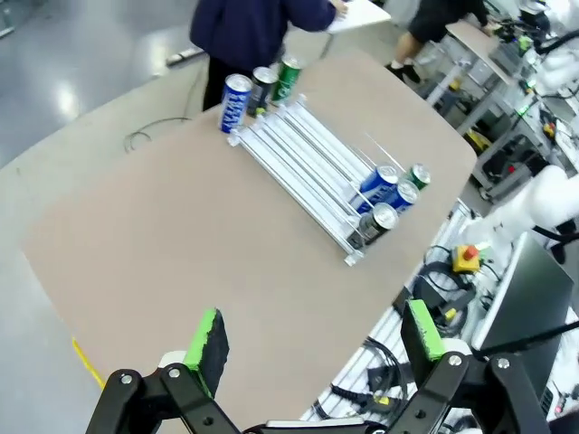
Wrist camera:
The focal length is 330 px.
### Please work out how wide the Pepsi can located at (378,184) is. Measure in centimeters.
5.2 cm

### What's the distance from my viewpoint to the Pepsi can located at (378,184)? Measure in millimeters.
615 mm

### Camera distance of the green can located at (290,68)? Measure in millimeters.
688 mm

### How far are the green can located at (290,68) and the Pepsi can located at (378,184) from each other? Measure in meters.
0.331 m

